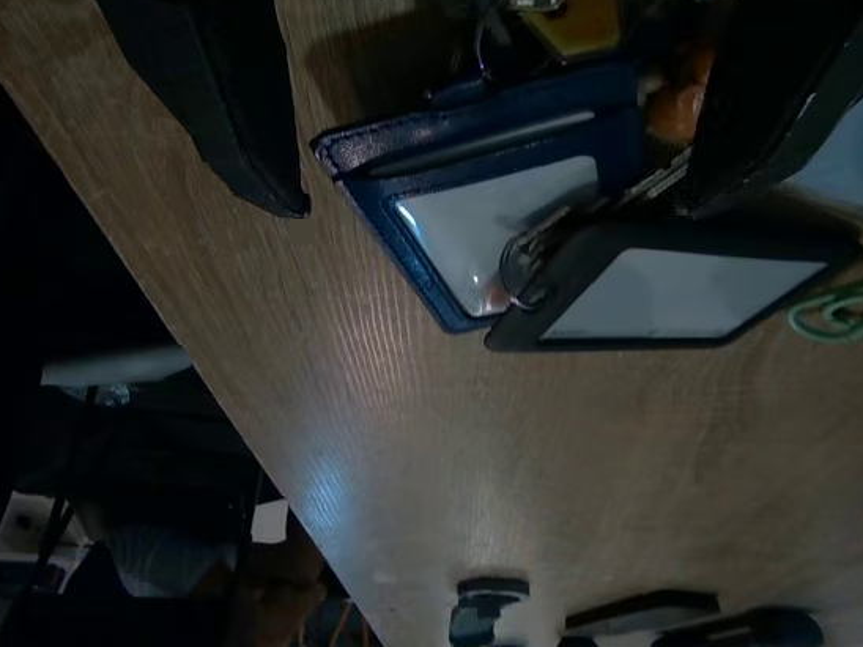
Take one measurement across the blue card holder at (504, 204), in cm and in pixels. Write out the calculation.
True span ≈ 6.2 cm
Edges: (378, 236), (640, 171)
Span in pixels = √((640 - 378)² + (236 - 171)²) = 270 px
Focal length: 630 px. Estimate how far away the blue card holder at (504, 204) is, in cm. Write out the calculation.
Distance from the camera = focal length · true span / span in pixels = 630 · 6.2 / 270 = 14.5 cm
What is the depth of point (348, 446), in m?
0.301
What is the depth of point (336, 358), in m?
0.230
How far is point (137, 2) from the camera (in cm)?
6.4
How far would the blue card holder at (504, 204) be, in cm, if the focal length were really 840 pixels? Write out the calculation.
Distance from the camera = focal length · true span / span in pixels = 840 · 6.2 / 270 = 19.3 cm
